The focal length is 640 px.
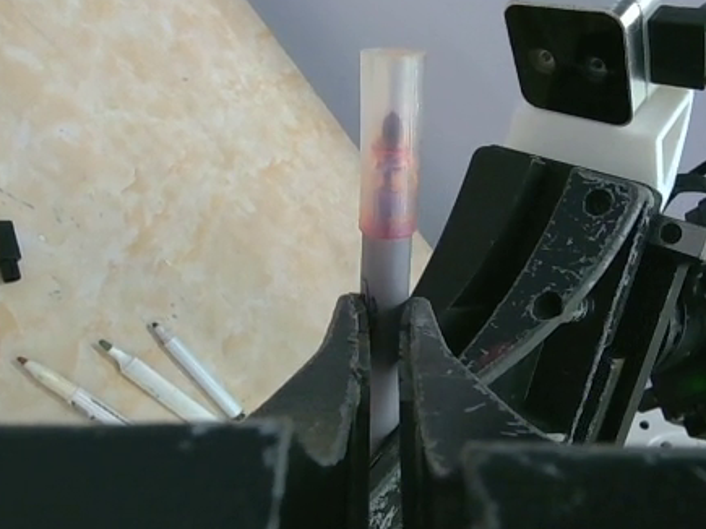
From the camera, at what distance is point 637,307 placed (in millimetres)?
195

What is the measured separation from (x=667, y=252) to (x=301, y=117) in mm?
506

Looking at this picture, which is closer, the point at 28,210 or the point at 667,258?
the point at 667,258

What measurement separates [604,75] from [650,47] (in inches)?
0.59

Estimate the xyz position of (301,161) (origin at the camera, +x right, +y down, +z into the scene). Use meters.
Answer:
(-0.049, -0.100, 0.612)

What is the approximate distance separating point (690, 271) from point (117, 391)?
1.015 feet

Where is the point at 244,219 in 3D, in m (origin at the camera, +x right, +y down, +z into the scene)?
(-0.087, -0.037, 0.518)

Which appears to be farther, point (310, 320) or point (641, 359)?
point (310, 320)

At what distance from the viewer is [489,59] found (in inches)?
25.79

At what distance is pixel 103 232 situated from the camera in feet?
1.36

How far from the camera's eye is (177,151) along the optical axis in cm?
49.5

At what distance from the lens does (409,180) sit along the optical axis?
12.8cm

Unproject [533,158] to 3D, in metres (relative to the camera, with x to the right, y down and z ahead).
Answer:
(0.056, -0.033, 0.194)

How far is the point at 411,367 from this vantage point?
101mm

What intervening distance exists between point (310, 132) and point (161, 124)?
0.613 ft

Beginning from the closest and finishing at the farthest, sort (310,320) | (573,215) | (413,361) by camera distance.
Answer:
(413,361)
(573,215)
(310,320)

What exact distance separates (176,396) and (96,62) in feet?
0.84

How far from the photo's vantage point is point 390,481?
0.15 m

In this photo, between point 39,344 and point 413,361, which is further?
point 39,344

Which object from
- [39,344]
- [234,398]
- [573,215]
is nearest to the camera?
[573,215]

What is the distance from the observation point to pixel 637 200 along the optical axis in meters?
0.18

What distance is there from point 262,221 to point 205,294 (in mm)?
101

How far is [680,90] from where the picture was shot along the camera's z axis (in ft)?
0.63
